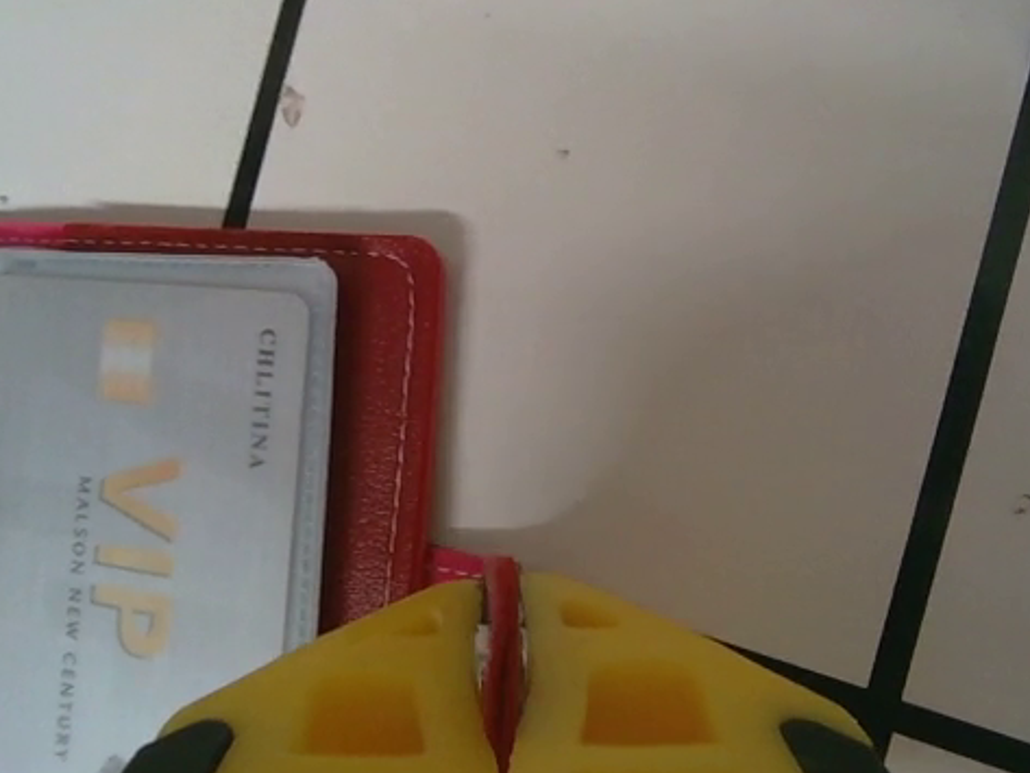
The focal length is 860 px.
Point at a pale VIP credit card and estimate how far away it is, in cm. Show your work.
Position in the image: (123, 467)
Opposite edges: (114, 755), (145, 284)
Size in the image = √((145 - 114)² + (755 - 284)²) = 472 px
Real size ≈ 6.4 cm
Depth = focal length · real size / size in the image = 860 · 6.4 / 472 = 11.7 cm
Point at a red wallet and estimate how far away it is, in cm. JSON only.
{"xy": [388, 273], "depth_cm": 11.6}
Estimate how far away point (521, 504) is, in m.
0.11
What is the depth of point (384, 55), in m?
0.12
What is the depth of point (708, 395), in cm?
10.9
